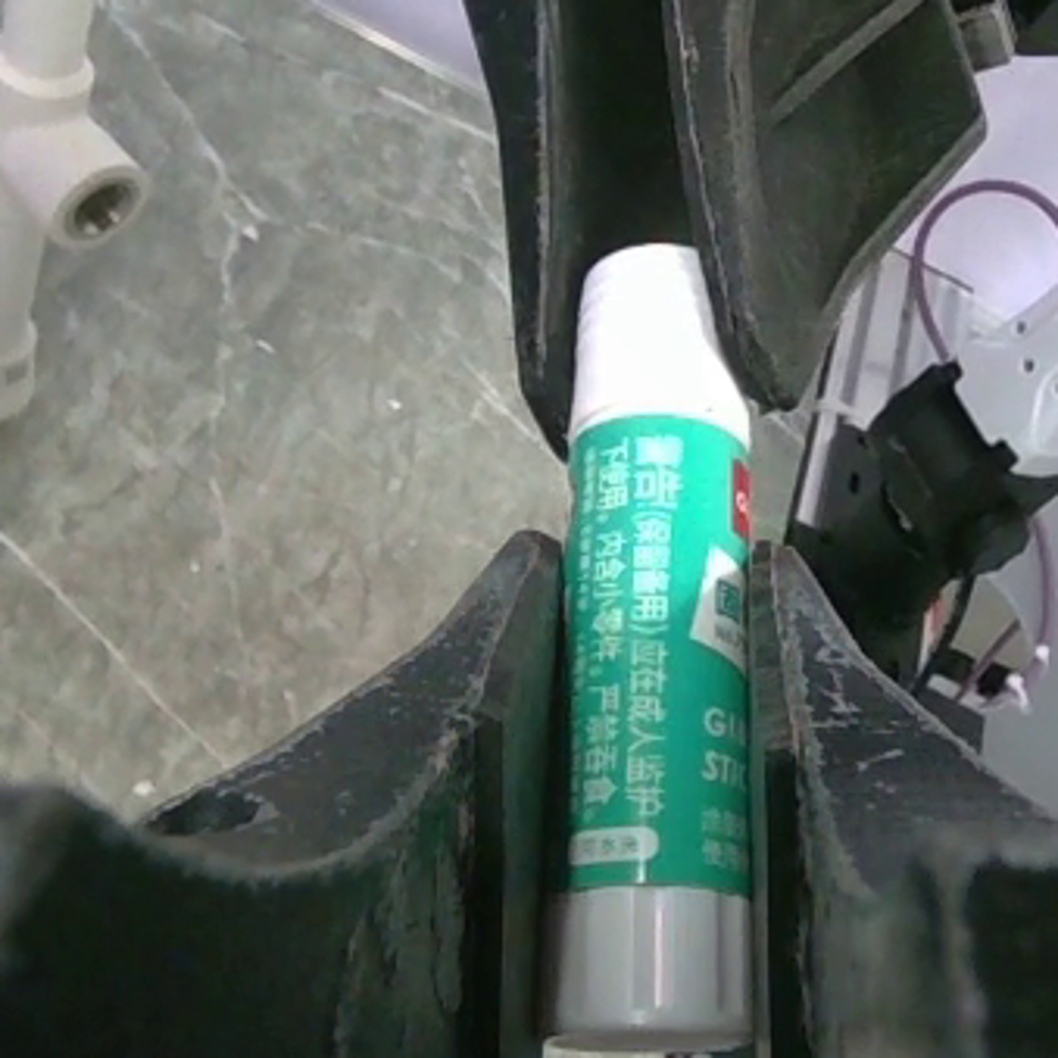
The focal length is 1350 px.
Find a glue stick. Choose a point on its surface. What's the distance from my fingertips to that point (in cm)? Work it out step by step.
Where the fingertips would meet: at (668, 566), depth ≈ 14.9 cm
Glue stick: at (656, 859), depth ≈ 11.5 cm
Forward = object depth - fingertip depth = 11.5 - 14.9 = -3.4 cm
Right of the fingertips ≈ 0.0 cm
Down from the fingertips ≈ 2.1 cm
Straight-line distance = √(forward² + right² + down²) = √((-3.4)² + 0.0² + 2.1²) = 4.0 cm
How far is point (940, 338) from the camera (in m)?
0.898
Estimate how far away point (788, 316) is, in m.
0.153
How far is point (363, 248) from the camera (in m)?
0.717
